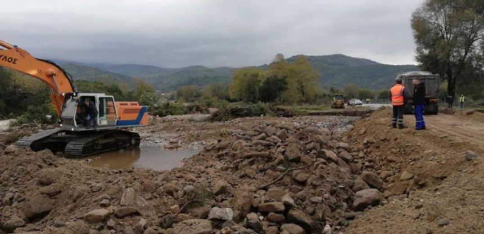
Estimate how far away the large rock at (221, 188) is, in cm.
660.9
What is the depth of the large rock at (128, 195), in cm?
581.2
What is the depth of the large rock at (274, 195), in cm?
639.1
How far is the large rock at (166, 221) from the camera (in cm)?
550.0
